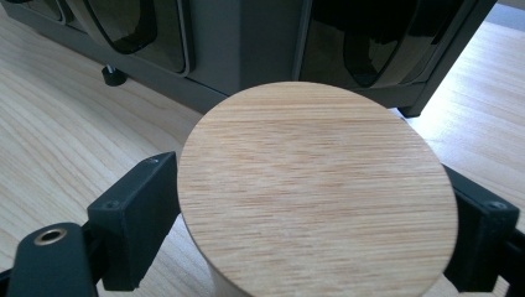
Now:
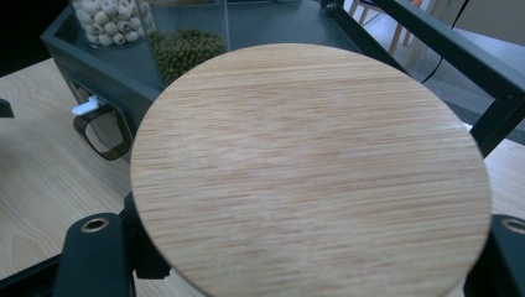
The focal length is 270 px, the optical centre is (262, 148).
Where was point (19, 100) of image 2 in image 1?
out of view
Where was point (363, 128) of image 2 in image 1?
moved
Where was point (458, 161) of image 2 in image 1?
moved
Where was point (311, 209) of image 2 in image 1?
moved
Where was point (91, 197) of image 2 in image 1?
[13, 93]
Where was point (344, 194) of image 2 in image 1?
moved
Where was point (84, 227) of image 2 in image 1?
on the gripper
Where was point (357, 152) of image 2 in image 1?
moved
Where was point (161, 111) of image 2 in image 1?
moved
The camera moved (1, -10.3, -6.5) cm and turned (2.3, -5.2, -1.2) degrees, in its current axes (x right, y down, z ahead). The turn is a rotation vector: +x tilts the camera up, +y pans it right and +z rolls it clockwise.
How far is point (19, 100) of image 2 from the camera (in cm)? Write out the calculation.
Same point in image 1: out of view, so can't triangulate
Depth by eye ≈ 45.9 cm
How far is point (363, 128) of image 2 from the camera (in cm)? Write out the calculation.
Same point in image 1: it moved, so can't triangulate
Depth by eye ≈ 7.4 cm
